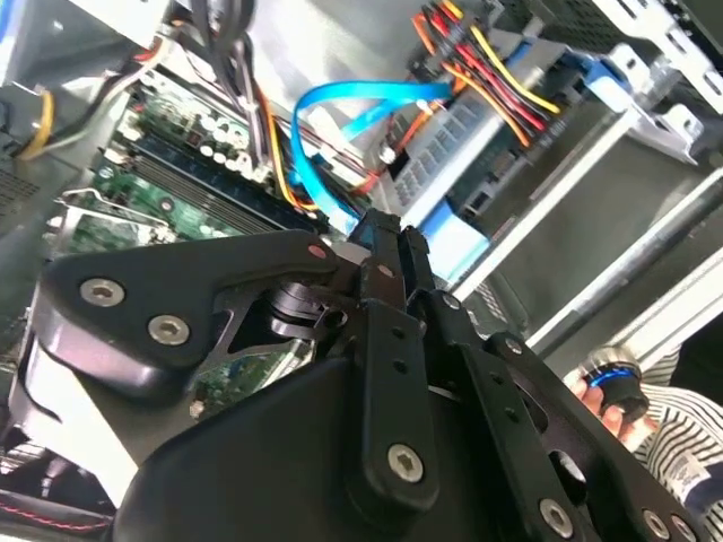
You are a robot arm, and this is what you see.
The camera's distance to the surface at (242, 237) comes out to ten centimetres.
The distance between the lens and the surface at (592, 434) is ten centimetres.
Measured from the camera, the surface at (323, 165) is twenty-seven centimetres away.
